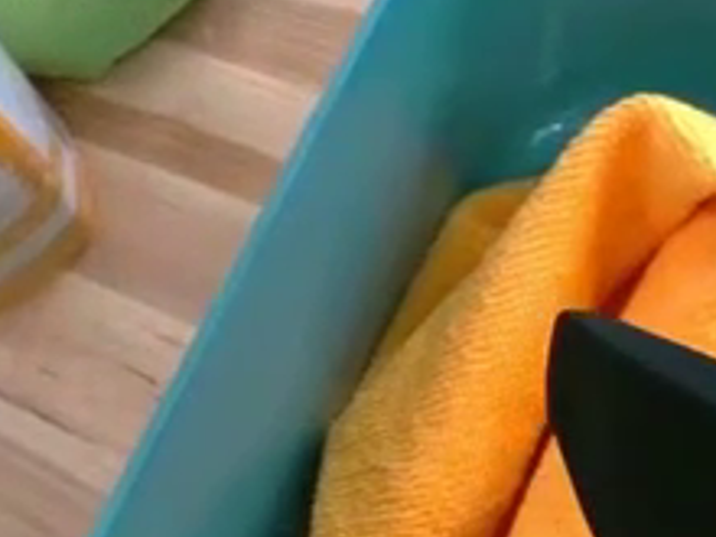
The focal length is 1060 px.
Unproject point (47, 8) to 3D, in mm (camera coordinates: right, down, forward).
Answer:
(-102, -86, 334)

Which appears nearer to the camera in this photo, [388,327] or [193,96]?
[388,327]

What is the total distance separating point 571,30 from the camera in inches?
11.81

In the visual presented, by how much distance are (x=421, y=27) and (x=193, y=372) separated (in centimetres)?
9.6

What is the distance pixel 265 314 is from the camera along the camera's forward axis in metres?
0.22

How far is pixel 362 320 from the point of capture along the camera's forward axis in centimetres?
28.3

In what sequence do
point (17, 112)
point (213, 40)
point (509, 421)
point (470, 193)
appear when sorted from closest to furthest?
point (509, 421), point (17, 112), point (470, 193), point (213, 40)

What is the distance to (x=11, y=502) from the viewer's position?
32.2cm

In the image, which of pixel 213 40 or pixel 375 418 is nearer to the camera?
pixel 375 418

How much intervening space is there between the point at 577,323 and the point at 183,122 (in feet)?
0.87

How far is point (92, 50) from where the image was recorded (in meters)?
0.35

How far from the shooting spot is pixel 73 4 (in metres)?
0.34

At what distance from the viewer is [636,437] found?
0.10 meters

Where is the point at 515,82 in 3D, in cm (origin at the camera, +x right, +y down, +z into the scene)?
(4.2, -5.2, 30.8)

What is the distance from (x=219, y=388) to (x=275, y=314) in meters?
0.02

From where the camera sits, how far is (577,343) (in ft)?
0.35

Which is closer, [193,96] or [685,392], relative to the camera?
[685,392]

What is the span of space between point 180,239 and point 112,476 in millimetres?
78

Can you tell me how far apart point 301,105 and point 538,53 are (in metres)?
0.09

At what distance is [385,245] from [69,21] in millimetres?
141

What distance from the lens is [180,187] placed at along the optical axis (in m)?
0.35

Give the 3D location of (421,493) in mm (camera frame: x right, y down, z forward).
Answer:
(12, 49, 244)

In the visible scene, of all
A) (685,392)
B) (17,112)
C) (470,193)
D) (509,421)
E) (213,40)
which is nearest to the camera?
(685,392)
